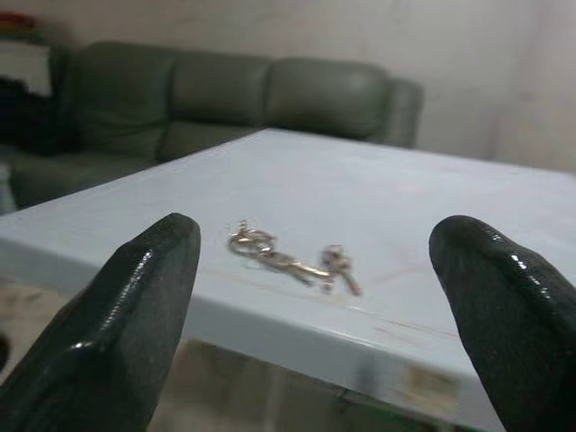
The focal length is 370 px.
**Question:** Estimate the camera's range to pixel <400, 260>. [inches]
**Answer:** 12.2 inches

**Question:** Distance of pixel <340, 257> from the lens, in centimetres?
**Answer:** 30.4 centimetres

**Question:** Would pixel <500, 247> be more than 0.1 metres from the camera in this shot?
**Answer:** nope

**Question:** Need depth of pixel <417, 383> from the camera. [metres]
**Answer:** 0.218 metres

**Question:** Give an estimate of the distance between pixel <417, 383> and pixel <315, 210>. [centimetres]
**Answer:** 22.5 centimetres

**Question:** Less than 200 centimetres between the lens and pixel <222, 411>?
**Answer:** yep

